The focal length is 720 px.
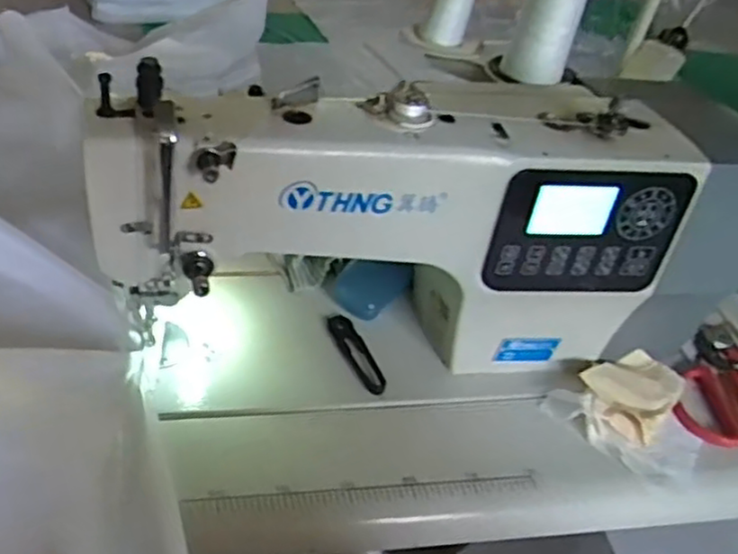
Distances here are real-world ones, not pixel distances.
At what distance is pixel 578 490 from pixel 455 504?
0.10 meters

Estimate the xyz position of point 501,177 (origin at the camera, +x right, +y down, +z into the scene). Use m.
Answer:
(0.094, -0.072, 0.552)

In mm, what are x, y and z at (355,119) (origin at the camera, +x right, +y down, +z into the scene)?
(-12, -116, 540)

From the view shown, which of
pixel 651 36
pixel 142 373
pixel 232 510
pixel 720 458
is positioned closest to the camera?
pixel 232 510

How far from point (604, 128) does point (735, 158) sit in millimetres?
216

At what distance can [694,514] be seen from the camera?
2.099 ft

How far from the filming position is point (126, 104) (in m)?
0.50

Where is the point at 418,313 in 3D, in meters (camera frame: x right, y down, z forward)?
(0.046, 0.036, 0.732)

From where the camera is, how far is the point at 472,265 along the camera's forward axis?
58.5 cm

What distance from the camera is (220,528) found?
518 mm

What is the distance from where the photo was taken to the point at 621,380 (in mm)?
691

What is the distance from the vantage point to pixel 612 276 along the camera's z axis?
0.63 meters

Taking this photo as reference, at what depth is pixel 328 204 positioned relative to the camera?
53.2 centimetres

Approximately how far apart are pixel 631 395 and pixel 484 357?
131 millimetres

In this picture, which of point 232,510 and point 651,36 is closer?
point 232,510

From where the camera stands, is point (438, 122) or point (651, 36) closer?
point (438, 122)

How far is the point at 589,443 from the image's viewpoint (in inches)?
25.56

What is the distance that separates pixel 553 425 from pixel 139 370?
0.36m

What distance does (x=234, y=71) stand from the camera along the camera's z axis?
2071mm

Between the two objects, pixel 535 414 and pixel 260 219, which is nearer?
pixel 260 219

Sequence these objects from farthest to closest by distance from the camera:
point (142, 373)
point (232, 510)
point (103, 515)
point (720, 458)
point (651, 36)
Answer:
point (651, 36), point (720, 458), point (142, 373), point (232, 510), point (103, 515)

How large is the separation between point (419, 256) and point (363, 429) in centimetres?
21.6

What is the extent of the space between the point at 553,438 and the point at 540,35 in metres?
0.53
